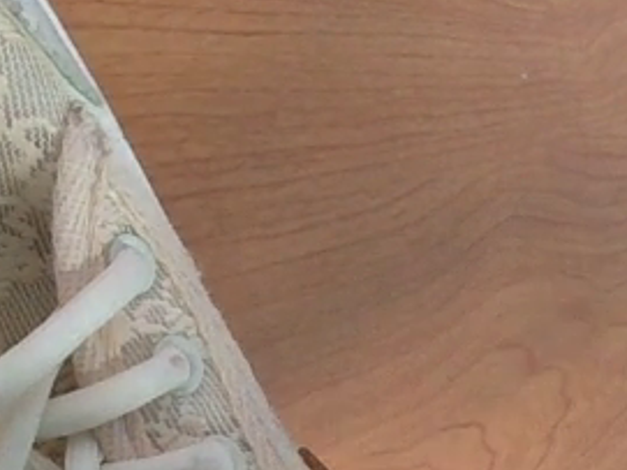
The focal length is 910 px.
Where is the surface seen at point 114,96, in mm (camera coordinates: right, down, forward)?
(-43, -29, 195)

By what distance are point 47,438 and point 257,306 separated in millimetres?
111

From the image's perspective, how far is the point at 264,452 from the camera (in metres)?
0.14

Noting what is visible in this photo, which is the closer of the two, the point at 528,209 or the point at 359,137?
the point at 359,137

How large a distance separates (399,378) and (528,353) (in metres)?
0.08

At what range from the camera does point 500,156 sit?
12.82 inches

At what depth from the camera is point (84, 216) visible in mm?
122

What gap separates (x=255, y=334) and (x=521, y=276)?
0.459ft

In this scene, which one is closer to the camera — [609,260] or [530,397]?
[530,397]

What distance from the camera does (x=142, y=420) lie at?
121 mm

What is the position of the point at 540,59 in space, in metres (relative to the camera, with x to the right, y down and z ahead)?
(0.085, -0.065, 0.359)

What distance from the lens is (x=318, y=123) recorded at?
0.818 feet

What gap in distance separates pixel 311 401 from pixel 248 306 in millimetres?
32

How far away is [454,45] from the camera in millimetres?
311

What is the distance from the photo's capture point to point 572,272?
0.36m

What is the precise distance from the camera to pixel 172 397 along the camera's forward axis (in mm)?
126

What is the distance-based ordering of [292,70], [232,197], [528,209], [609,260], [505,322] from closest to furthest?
1. [232,197]
2. [292,70]
3. [505,322]
4. [528,209]
5. [609,260]

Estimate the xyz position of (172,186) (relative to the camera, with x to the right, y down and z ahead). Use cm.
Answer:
(-3.2, -1.1, 20.5)

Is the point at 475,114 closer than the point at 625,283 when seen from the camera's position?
Yes

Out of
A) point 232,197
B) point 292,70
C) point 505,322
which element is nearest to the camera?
point 232,197

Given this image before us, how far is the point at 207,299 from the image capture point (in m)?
0.14
